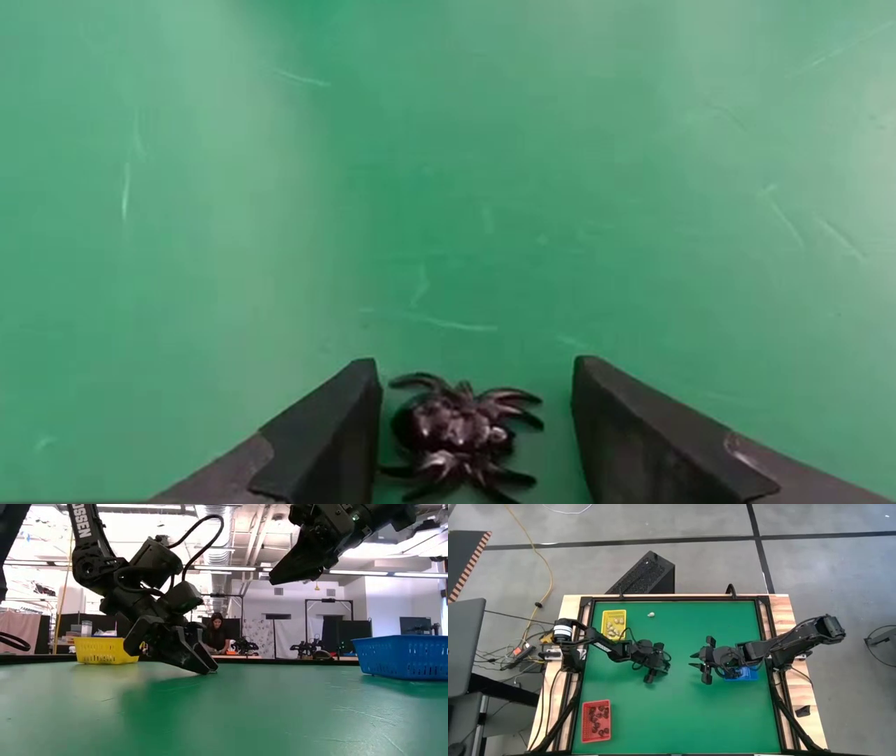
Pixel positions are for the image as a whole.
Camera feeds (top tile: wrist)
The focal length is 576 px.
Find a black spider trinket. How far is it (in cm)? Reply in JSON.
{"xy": [458, 441], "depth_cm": 10.2}
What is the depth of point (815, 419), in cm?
10.0
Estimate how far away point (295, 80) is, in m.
0.167
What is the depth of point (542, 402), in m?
0.107
